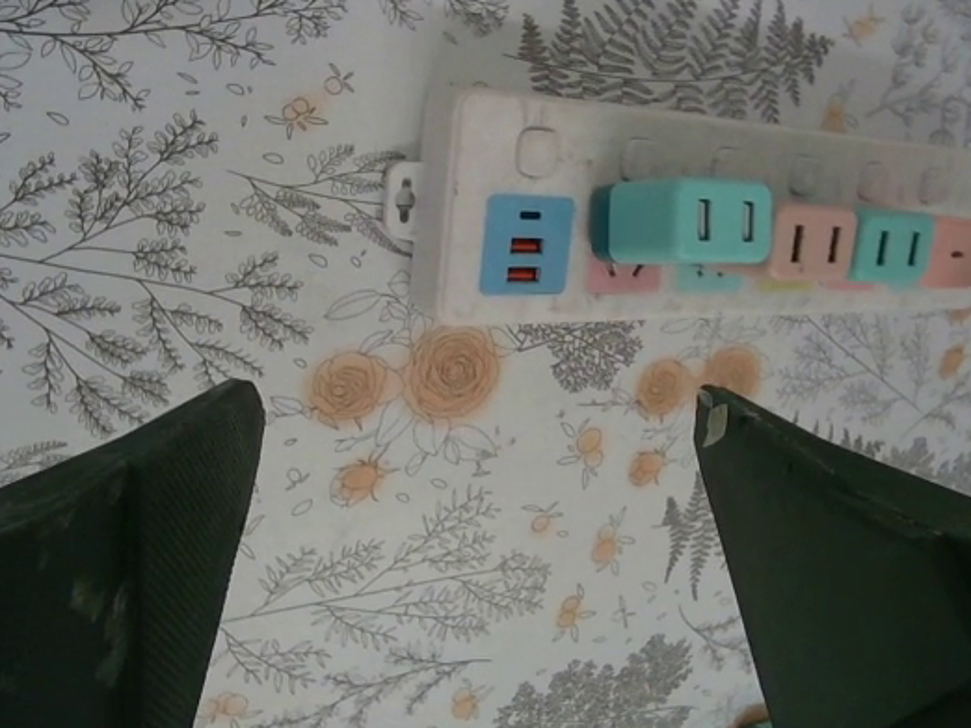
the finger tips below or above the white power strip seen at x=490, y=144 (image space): below
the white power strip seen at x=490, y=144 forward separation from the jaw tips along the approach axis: 11 centimeters
